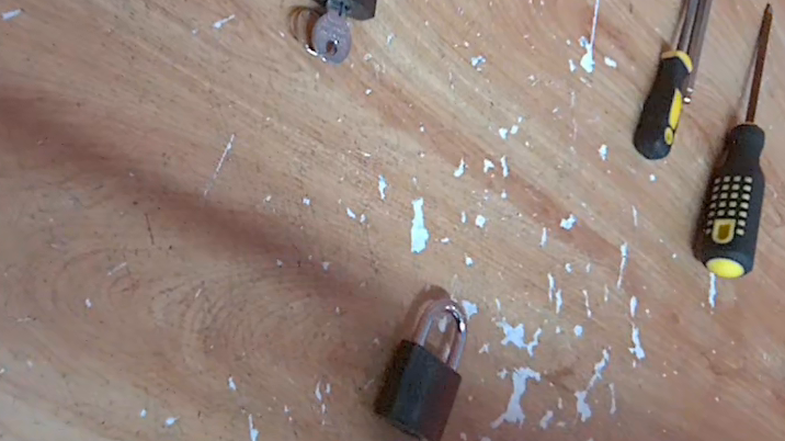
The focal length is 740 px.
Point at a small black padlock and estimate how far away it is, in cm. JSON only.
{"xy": [419, 389], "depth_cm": 27.6}
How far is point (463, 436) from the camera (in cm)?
31.0
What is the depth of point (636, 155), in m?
0.394
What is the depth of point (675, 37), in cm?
42.0
